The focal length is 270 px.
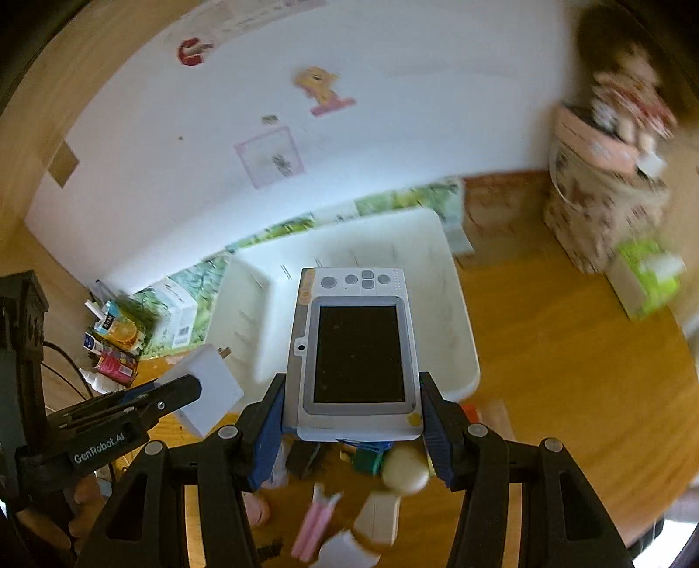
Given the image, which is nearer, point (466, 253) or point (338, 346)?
point (338, 346)

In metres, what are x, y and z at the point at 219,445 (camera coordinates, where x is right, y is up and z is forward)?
(-0.040, -0.040, 0.065)

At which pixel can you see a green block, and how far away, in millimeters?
(367,459), 237 millimeters

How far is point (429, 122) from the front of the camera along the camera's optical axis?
0.847 ft

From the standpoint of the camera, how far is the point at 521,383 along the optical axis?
0.26m

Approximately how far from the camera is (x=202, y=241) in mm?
369

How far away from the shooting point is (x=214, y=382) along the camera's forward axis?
0.627 ft

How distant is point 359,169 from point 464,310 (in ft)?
0.71

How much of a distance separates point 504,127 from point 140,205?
527mm

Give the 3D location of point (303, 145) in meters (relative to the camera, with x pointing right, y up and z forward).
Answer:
(-0.060, 0.195, 0.275)

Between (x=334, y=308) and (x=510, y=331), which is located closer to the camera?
(x=334, y=308)

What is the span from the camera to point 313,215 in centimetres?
36.3

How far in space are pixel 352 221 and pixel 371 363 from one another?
0.28 meters

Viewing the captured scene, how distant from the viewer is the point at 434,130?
10.50 inches

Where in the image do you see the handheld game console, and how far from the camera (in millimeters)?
[356, 354], 105 millimeters

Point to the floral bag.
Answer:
(599, 219)

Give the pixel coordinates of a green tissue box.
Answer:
(647, 280)

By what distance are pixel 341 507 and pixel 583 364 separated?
340 millimetres

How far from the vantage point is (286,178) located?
310 millimetres

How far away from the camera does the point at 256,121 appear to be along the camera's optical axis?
23.8 cm

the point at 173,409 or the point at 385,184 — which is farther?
the point at 385,184
